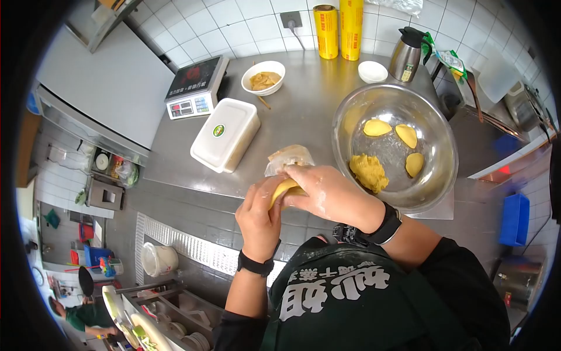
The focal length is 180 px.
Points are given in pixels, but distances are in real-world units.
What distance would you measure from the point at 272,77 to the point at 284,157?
0.39 m

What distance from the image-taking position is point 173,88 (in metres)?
0.72

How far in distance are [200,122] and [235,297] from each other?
773 millimetres

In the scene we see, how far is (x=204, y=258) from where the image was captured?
1418mm

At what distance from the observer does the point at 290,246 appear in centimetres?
127.5

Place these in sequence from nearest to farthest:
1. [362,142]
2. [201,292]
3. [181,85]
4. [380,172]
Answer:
[380,172]
[362,142]
[181,85]
[201,292]

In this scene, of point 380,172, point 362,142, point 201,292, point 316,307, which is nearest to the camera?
point 316,307

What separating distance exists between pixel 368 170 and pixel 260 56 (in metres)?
0.82

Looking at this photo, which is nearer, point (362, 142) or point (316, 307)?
point (316, 307)

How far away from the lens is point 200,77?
2.238 ft

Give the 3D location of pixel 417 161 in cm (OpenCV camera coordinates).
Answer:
(42.4, -5.8, 49.5)

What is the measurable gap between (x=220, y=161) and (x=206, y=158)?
64 millimetres

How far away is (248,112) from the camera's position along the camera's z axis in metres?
0.58

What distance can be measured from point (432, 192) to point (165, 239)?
2277 mm

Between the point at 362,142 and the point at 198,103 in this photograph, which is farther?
the point at 198,103

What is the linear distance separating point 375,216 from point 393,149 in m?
0.44

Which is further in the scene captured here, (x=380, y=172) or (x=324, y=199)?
(x=380, y=172)

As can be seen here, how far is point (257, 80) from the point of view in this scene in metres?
0.68

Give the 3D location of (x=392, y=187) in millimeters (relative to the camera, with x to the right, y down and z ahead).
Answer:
(346, 29, 544)

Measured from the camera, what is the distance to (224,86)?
2.508ft

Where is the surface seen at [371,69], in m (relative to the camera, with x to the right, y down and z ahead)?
(0.319, -0.435, 0.565)

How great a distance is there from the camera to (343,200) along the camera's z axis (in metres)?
0.22

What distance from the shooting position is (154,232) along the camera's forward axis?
165.8 centimetres
